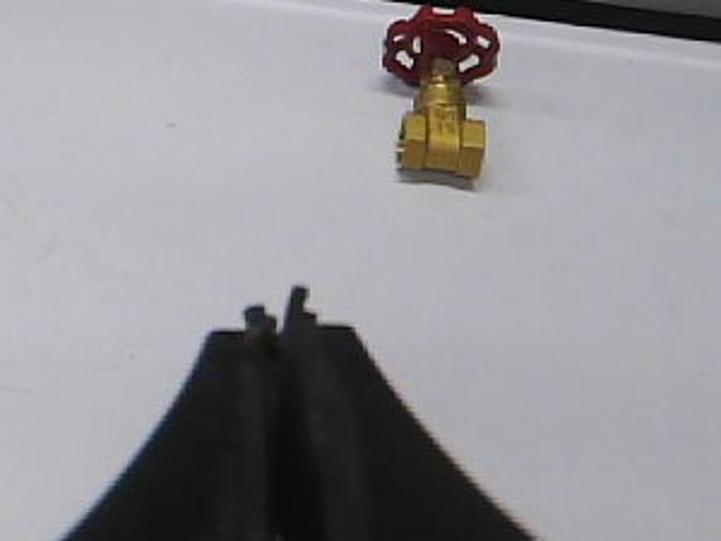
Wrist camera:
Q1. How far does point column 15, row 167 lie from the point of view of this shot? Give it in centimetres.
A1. approx. 46.7 cm

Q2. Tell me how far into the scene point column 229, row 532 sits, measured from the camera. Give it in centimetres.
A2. approx. 8.1 cm

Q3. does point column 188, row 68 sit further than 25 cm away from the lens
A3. yep

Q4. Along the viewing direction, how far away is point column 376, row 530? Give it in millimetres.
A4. approx. 82 mm

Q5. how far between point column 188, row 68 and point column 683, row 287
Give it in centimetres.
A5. approx. 23.2 cm

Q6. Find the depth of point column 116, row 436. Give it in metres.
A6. approx. 0.392 m

